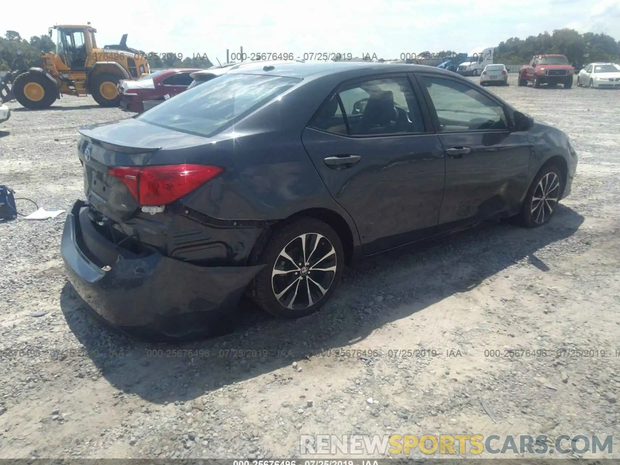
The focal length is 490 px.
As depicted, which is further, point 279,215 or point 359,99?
point 359,99

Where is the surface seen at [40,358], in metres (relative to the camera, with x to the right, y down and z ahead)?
(-1.65, 0.77, 2.99)

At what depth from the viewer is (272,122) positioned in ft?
10.3

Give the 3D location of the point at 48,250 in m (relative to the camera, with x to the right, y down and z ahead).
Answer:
(-2.43, 0.17, 4.54)

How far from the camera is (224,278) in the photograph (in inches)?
116

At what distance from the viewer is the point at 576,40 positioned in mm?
62183

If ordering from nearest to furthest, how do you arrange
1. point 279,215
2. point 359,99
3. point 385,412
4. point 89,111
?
point 385,412 → point 279,215 → point 359,99 → point 89,111

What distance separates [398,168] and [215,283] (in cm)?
164

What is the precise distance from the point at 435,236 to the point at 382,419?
203cm

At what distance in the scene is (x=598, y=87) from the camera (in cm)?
2647

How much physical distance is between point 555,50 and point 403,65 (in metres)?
64.6

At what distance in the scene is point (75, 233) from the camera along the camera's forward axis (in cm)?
349

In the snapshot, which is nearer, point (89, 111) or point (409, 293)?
point (409, 293)

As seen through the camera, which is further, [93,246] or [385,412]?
[93,246]

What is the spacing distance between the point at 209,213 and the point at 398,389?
147cm

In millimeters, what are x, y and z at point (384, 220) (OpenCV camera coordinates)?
(570, -91, 3718)

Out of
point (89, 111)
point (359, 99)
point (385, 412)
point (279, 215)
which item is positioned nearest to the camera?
point (385, 412)

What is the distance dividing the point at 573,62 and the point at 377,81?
195ft

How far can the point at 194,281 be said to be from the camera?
2.86m

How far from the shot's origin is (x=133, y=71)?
2069 centimetres

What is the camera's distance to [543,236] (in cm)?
503

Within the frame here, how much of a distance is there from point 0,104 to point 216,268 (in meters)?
12.1

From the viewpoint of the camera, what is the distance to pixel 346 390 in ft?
9.05
